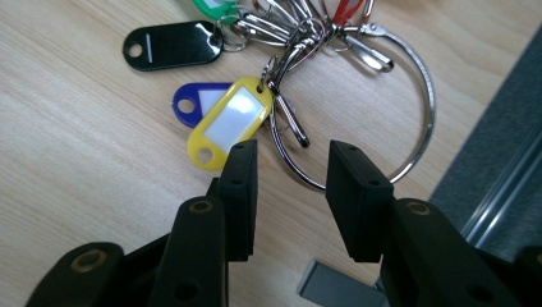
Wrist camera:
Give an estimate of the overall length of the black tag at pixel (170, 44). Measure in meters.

0.048m

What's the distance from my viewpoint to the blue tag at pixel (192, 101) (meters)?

0.137m

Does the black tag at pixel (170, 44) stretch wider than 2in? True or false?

false

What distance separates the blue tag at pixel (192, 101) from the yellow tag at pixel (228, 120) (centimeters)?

2.1cm

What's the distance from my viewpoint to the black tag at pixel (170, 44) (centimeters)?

13.2cm

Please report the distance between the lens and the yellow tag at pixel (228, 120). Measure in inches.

5.2in

